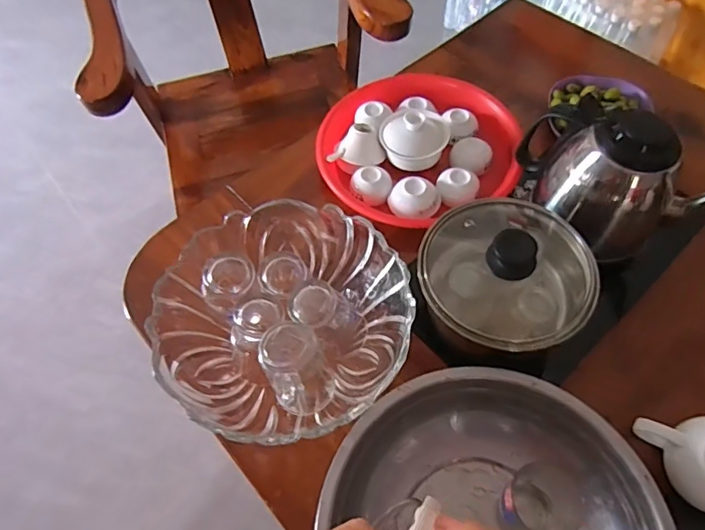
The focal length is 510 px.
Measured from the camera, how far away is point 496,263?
1.534 feet

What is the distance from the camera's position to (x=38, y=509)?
1122 mm

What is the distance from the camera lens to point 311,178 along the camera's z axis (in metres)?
0.664

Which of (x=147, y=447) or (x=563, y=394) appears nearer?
(x=563, y=394)

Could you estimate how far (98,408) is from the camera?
4.036 feet

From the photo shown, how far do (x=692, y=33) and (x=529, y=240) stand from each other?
143.1cm

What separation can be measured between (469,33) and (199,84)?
0.762 meters

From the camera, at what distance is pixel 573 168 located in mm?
532

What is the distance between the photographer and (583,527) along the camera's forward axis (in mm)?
425

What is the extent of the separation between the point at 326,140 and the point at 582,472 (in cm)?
46.9

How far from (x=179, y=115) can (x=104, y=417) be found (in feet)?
2.507

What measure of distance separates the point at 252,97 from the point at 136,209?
59.0cm

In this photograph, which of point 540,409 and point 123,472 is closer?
point 540,409

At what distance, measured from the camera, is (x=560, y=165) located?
544 millimetres

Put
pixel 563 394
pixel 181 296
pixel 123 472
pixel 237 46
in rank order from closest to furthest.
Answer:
pixel 563 394, pixel 181 296, pixel 123 472, pixel 237 46

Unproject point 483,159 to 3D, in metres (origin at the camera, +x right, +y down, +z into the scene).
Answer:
(0.163, -0.132, 0.639)

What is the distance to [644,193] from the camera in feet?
1.653

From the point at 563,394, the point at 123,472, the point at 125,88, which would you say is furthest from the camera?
the point at 123,472

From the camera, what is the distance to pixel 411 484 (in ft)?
1.501

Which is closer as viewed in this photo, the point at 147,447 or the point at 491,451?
the point at 491,451

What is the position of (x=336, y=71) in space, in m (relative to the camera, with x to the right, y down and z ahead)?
(-0.040, -0.494, 1.310)

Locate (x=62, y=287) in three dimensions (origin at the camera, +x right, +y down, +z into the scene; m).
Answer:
(-0.790, 0.062, 1.397)

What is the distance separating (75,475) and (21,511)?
0.181m
